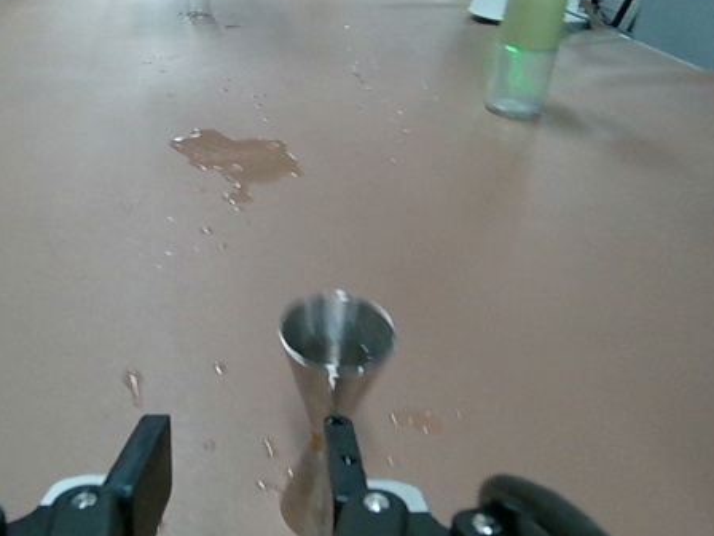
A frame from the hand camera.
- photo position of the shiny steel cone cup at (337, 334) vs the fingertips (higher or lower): Higher.
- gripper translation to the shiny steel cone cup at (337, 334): Right by 3.3 cm, up by 1.0 cm, forward by 10.7 cm.
